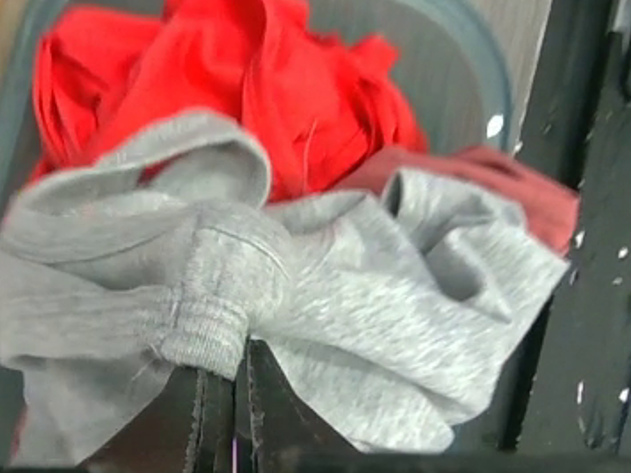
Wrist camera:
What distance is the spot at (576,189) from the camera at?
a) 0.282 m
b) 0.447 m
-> b)
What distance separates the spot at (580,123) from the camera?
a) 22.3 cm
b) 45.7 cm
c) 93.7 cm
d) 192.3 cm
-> b)
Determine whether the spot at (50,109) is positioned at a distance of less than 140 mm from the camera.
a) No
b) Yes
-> a)
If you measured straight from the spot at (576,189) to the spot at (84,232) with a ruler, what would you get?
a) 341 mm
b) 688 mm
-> a)
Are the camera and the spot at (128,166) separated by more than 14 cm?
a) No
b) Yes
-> b)
